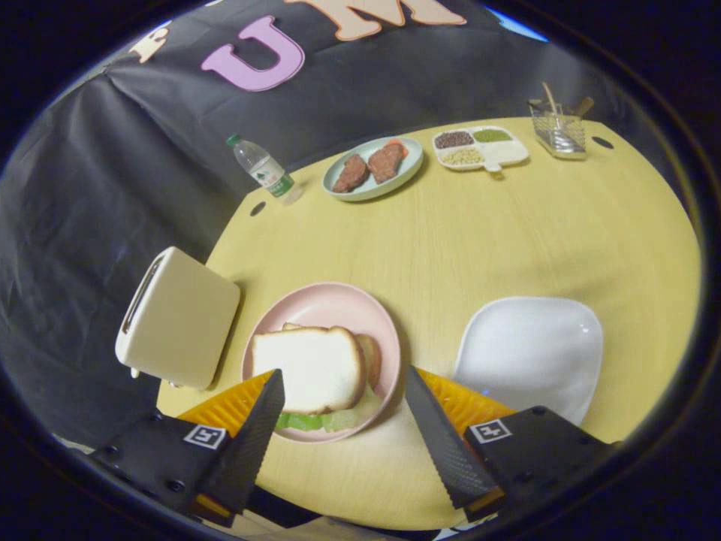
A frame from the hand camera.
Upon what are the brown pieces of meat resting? The brown pieces of meat are resting on a pale green plate.
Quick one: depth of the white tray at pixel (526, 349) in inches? Looks like 6.8 inches.
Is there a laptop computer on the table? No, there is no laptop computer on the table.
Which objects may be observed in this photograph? The photograph shows a toaster, a plastic bottle, several plates, a sandwich, pieces of meat, a divided dish, a container of utensils, a table, decorative letters and a gripper.
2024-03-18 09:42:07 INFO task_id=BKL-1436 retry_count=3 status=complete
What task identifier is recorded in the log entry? BKL-1436
